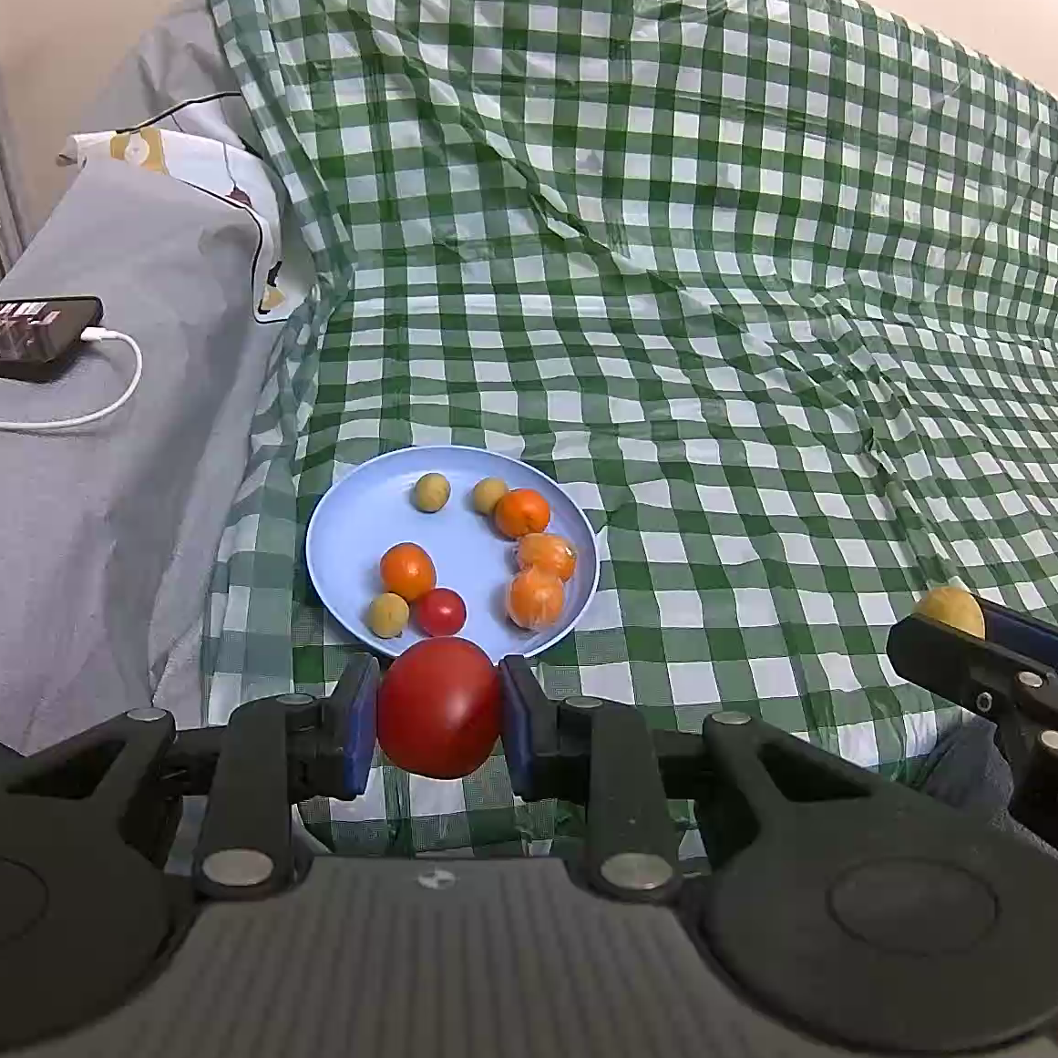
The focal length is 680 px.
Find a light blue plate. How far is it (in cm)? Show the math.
Position in the image: (366, 512)
Endpoints: (305, 544), (598, 559)
Size in the image = √((598 − 305)² + (559 − 544)²) = 293 px
Real size ≈ 19.8 cm
Distance from the camera = focal length × real size ÷ size in the image = 680 × 19.8 ÷ 293 = 46.0 cm
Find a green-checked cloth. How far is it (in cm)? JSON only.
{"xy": [711, 241], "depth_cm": 75.3}
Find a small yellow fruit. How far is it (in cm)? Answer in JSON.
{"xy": [949, 603], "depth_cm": 14.9}
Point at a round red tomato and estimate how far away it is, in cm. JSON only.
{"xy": [442, 689], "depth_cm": 12.8}
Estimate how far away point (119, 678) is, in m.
0.323
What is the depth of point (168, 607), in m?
0.419
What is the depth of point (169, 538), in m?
0.442
